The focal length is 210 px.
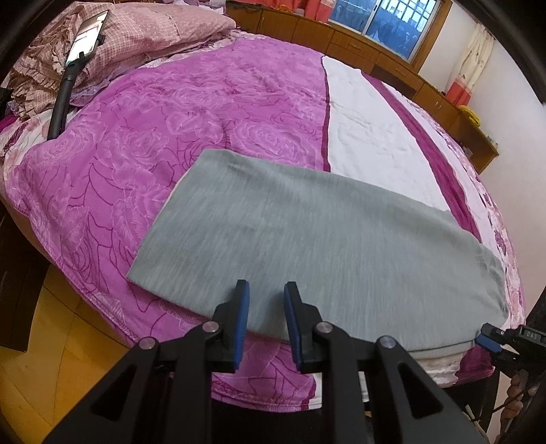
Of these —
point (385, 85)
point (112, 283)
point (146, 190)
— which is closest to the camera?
point (112, 283)

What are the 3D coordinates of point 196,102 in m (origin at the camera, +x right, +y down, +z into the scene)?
(-0.095, -0.183, 0.240)

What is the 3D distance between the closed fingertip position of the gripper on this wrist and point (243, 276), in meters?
0.015

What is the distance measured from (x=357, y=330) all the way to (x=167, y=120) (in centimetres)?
28.3

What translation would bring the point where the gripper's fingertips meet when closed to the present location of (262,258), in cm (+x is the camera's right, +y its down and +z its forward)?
(-0.1, -1.8, 0.7)

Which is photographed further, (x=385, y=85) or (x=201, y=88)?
(x=385, y=85)

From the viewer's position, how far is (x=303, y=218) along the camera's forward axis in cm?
16.3

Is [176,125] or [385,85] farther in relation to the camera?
[385,85]

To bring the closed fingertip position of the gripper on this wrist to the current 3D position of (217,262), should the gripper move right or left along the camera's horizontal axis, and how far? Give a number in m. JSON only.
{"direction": "left", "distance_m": 0.029}

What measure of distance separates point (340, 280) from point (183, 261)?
10.9cm

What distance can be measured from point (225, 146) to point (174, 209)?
0.310ft

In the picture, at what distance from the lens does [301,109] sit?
1.009ft

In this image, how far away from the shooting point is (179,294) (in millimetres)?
114

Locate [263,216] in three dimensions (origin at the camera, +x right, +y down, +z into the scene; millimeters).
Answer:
(0, -13, 155)

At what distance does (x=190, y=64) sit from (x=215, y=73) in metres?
0.095

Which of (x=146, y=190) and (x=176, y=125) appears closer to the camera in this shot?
(x=146, y=190)

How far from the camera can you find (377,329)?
5.00 inches

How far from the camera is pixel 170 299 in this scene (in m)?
0.111

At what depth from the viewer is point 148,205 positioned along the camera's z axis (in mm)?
138

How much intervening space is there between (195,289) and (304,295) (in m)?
0.069

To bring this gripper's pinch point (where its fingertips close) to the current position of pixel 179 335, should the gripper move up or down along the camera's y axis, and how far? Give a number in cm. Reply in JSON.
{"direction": "down", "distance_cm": 2.7}

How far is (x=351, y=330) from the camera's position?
124 millimetres

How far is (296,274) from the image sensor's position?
137 mm

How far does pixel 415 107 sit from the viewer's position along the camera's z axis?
2.950 ft

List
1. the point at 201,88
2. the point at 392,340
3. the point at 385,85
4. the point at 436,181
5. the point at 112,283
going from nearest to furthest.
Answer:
the point at 392,340
the point at 112,283
the point at 201,88
the point at 436,181
the point at 385,85

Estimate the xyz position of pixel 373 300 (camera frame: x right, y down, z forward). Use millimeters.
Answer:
(84, 51, 139)

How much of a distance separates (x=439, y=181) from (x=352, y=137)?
257 mm
